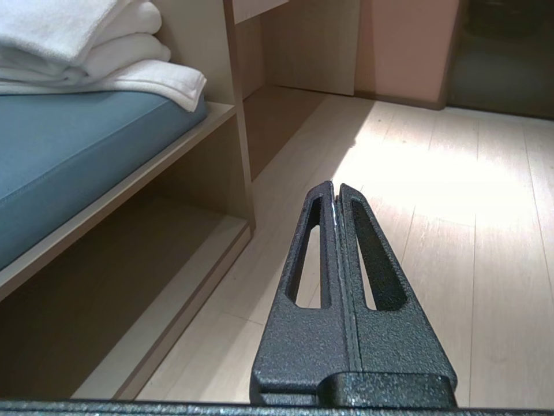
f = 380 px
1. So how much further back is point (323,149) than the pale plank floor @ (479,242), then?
44.0 centimeters
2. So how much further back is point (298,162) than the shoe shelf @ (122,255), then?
42.9 centimeters
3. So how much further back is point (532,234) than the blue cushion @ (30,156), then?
56.1 centimeters
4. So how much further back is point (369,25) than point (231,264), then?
63.3 centimeters
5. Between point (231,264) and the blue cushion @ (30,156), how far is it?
59.8 centimeters
